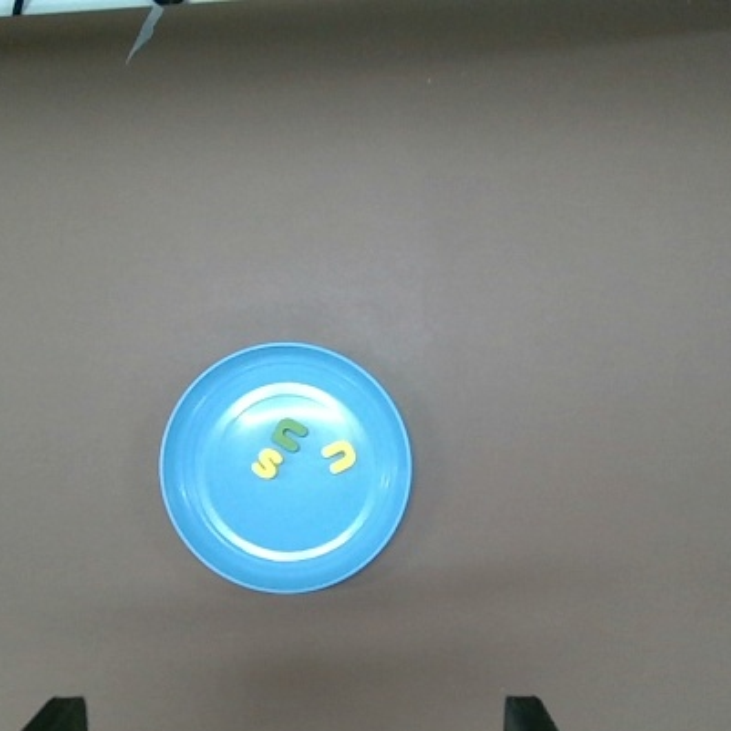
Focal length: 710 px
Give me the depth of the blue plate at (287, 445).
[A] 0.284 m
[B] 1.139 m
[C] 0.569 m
[C] 0.569 m
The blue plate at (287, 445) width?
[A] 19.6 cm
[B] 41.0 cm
[A] 19.6 cm
